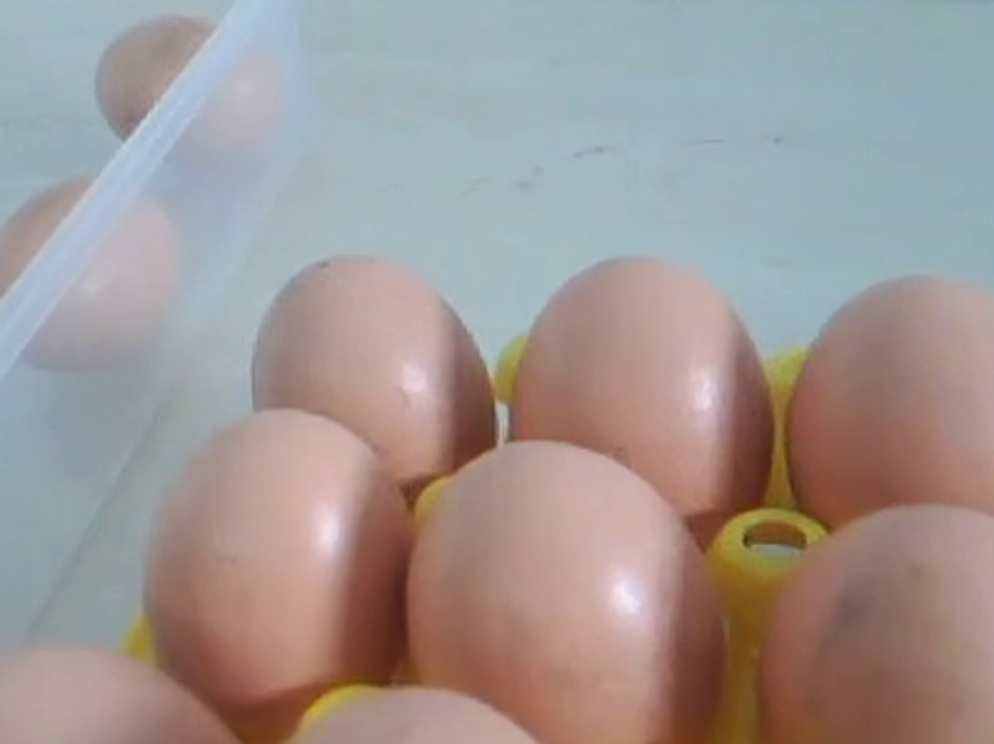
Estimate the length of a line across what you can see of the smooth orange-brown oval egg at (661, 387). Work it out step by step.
Actual span ≈ 4.2 cm
Edge pixels: (537, 317), (772, 450)
Apparent span = √((772 − 537)² + (450 − 317)²) = 270 px
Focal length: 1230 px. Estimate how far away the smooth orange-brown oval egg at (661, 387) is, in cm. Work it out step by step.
Distance from the camera = focal length × actual span / apparent span = 1230 × 4.2 / 270 = 19.1 cm
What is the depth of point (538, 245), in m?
0.349
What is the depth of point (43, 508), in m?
0.256
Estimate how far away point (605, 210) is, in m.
0.359
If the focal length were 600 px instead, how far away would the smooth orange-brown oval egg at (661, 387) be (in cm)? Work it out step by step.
Distance from the camera = focal length × actual span / apparent span = 600 × 4.2 / 270 = 9.3 cm
